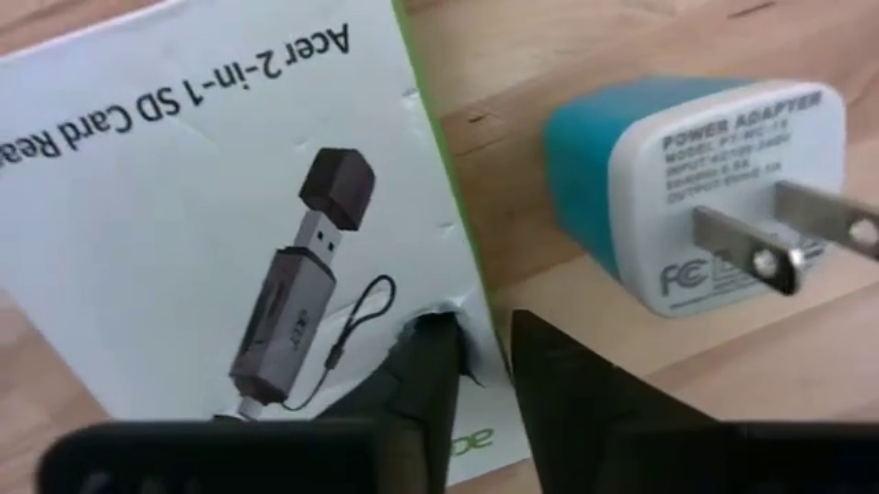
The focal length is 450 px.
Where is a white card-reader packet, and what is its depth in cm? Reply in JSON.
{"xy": [205, 179], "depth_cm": 8.6}
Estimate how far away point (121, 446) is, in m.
0.04
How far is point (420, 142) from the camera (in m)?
0.09
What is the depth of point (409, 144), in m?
0.09
